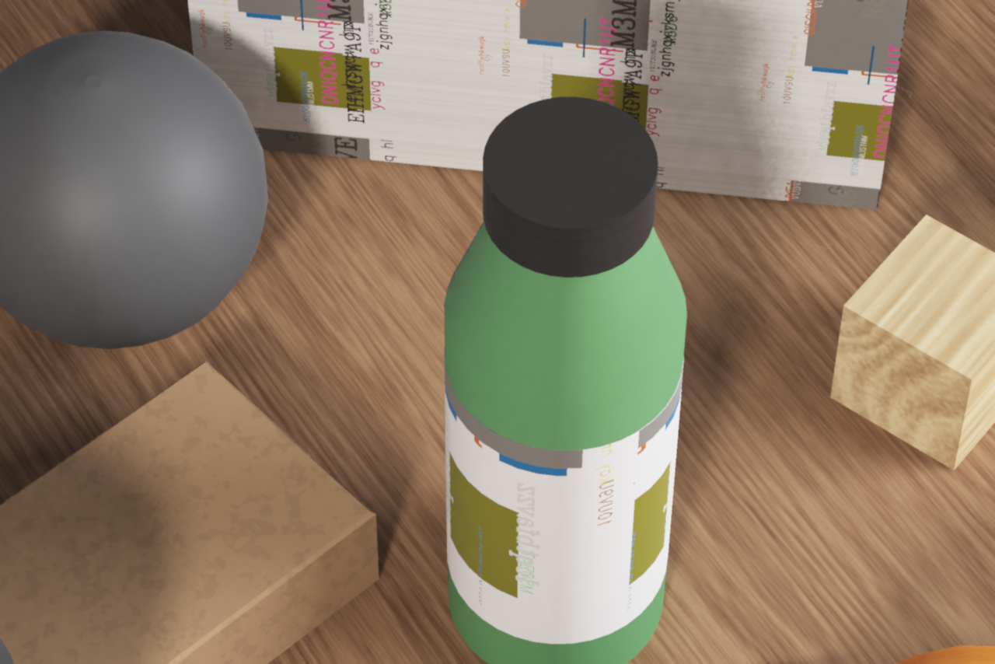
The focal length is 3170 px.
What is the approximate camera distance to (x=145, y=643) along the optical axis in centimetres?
60.9

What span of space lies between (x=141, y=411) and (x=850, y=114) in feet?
0.547

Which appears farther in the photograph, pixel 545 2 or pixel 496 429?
pixel 545 2

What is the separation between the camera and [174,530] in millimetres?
625

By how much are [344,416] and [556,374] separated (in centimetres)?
12.5

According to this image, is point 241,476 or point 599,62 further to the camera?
point 599,62

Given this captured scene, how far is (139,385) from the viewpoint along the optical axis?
67.8cm

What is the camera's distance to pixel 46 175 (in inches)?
25.04

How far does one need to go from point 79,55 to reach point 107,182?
0.100 feet

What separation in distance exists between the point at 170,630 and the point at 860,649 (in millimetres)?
139

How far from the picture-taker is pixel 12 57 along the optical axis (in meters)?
0.738

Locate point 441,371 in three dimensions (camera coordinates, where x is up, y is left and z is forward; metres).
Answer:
(-0.008, 0.012, 0.681)

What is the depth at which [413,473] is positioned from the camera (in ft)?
2.179

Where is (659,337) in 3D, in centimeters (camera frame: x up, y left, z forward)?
(-0.1, -2.9, 56.2)

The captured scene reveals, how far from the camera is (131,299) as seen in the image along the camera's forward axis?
0.645 metres

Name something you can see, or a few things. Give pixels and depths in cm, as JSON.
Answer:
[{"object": "bottle", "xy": [562, 393], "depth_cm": 55.9}]

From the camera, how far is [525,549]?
1.958 ft

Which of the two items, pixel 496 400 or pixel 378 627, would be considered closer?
pixel 496 400
